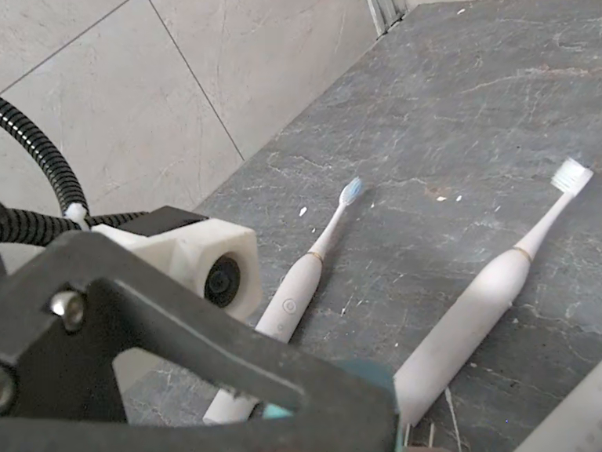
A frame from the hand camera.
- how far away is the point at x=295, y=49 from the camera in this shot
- It's roughly 27 inches from the lens.
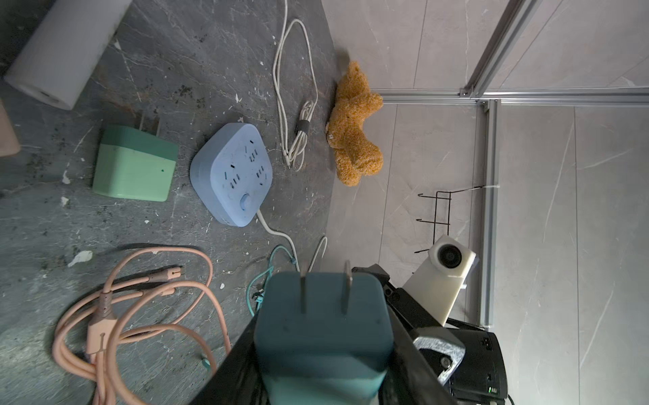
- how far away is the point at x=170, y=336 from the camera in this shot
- It's roughly 9 inches from the lens.
